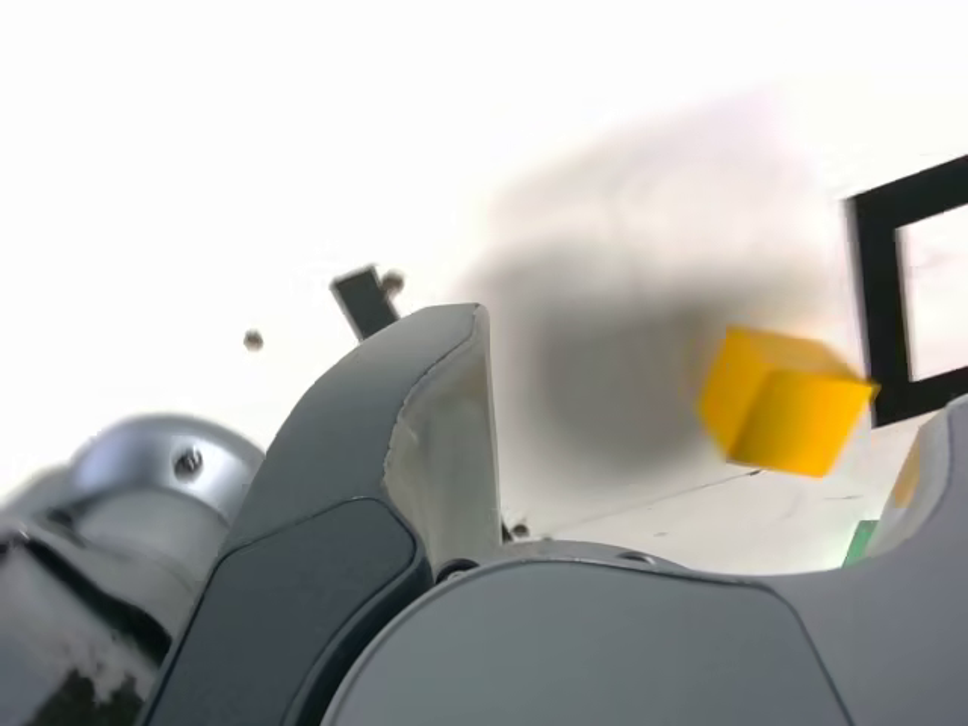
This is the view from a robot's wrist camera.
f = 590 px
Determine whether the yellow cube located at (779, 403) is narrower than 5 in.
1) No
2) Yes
2
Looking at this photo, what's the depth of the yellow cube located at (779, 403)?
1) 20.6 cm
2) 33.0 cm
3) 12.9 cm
1
